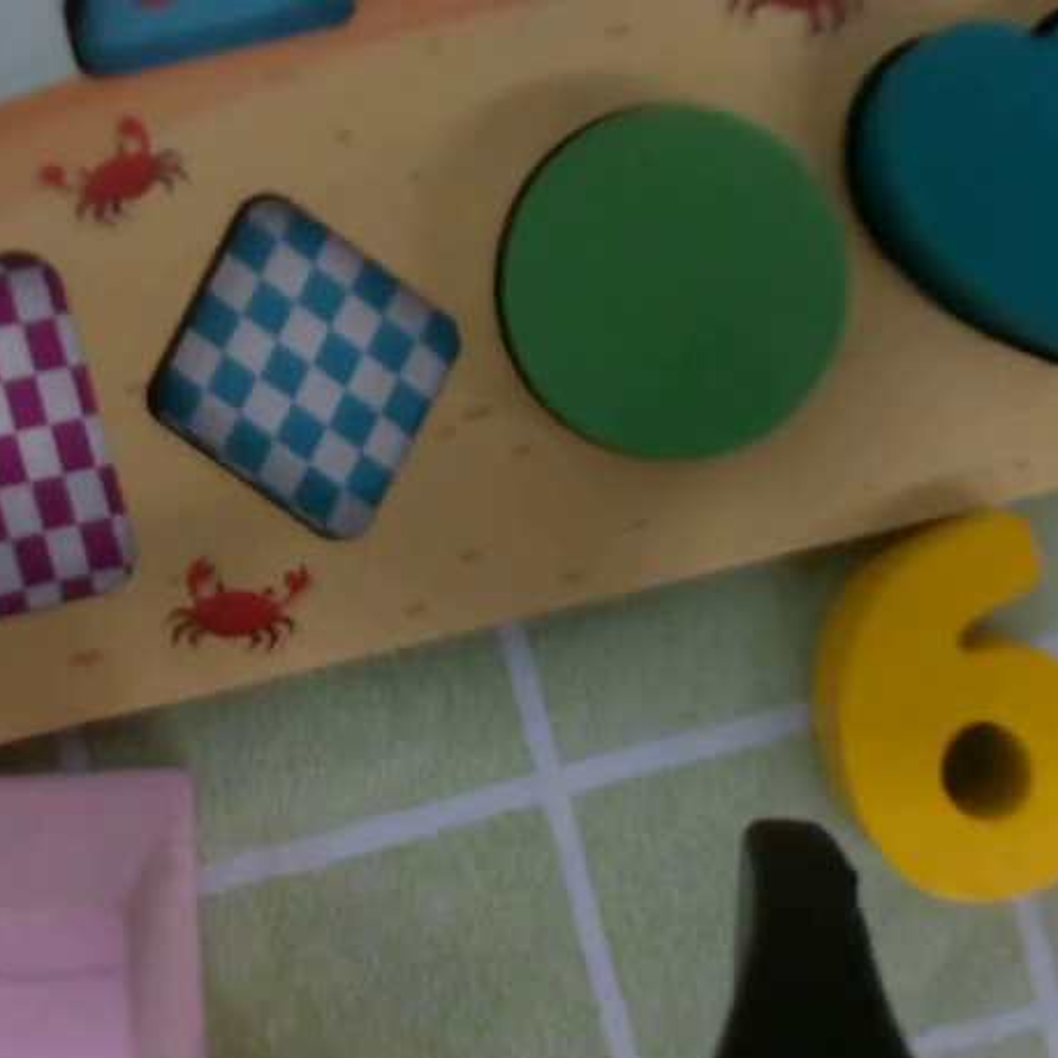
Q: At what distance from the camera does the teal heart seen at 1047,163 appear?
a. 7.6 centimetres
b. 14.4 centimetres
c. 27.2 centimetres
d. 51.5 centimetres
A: b.
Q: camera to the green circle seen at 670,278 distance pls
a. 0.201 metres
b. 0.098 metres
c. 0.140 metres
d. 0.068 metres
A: c.
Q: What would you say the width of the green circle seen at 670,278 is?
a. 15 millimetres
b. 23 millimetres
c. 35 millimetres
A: c.
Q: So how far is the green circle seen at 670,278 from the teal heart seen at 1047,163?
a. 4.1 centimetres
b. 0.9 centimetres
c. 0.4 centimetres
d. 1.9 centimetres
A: a.
